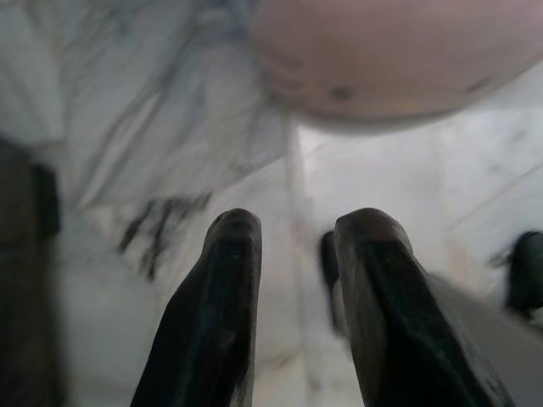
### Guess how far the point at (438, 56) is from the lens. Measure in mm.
395

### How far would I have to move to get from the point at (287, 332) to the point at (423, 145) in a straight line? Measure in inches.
16.6

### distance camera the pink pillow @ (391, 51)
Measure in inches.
15.3

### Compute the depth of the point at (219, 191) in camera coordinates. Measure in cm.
64.6

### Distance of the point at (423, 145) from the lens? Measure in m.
0.608

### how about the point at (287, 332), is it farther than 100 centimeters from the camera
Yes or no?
No.

